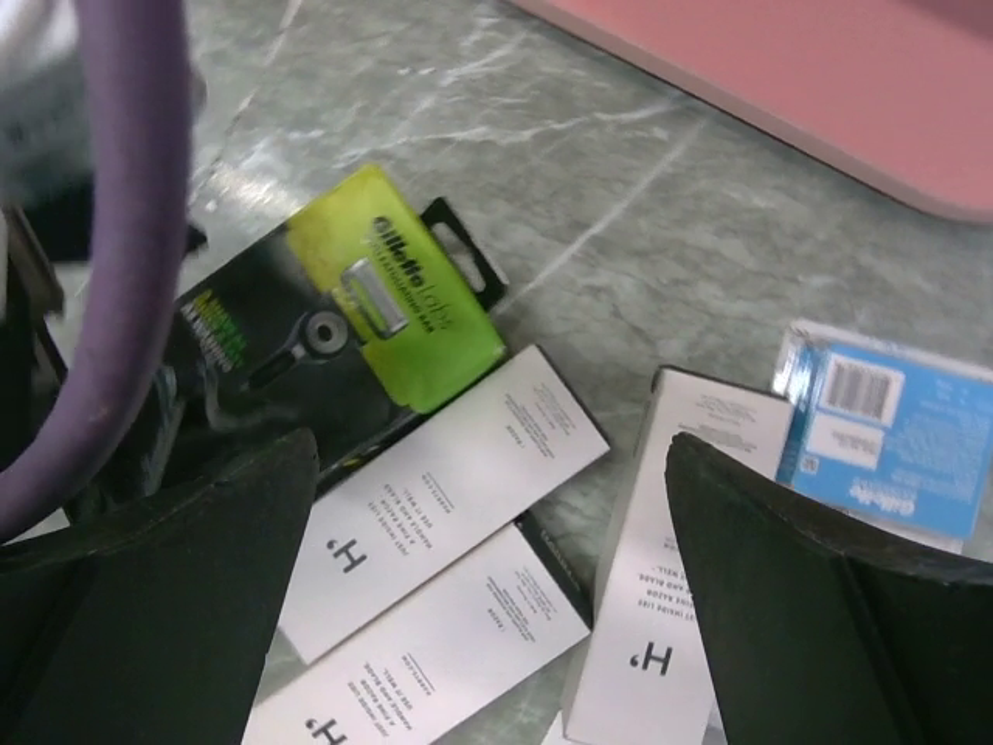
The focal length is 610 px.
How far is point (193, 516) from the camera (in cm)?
9.3
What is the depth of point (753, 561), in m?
0.095
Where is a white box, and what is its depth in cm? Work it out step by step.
Position in the image: (515, 435)
Opposite edges: (384, 453), (458, 556)
Size in pixels = √((458 - 384)² + (556 - 453)²) = 127 px
True size ≈ 5.5 cm
Depth = focal length · true size / size in pixels = 610 · 5.5 / 127 = 26.4 cm
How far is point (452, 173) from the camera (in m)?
0.305
